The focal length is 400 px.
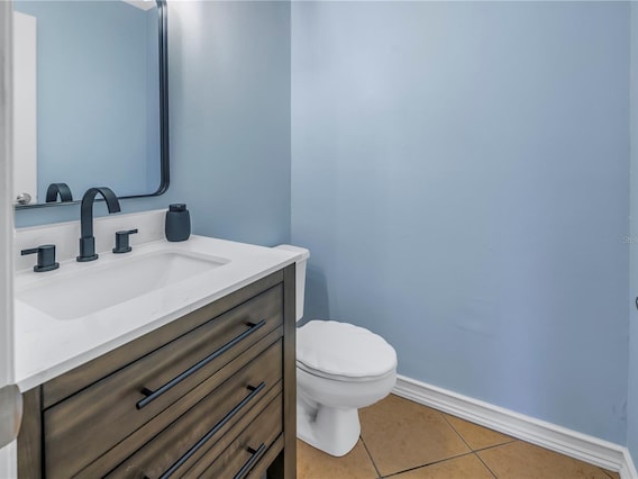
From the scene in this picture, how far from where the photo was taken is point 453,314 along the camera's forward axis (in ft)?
6.03

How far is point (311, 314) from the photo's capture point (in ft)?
7.32

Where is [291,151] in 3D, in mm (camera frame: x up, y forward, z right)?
(483, 2166, -152)

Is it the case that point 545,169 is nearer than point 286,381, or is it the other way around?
point 286,381

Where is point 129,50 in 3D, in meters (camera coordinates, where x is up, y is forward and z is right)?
(0.64, 1.32, -0.64)

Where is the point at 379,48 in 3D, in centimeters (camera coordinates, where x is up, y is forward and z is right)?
(89, 186, 28)

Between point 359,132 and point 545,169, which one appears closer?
point 545,169

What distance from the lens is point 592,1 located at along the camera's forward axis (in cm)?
145

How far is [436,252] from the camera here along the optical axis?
6.05ft

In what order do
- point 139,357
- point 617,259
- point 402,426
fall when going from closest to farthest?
1. point 139,357
2. point 617,259
3. point 402,426

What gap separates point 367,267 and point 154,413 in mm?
1388

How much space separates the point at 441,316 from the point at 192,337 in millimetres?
1328

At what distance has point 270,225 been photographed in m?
2.05

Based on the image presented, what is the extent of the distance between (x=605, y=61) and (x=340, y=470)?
179 centimetres

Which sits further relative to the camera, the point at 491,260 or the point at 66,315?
the point at 491,260

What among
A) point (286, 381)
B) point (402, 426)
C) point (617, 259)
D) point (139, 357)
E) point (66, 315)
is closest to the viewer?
point (139, 357)

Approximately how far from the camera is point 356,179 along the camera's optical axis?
1998mm

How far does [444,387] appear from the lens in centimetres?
191

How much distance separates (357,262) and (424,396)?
72 centimetres

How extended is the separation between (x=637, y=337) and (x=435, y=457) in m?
0.85

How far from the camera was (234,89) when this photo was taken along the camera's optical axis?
174cm

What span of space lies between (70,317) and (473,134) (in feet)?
5.28

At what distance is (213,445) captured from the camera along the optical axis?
3.10ft
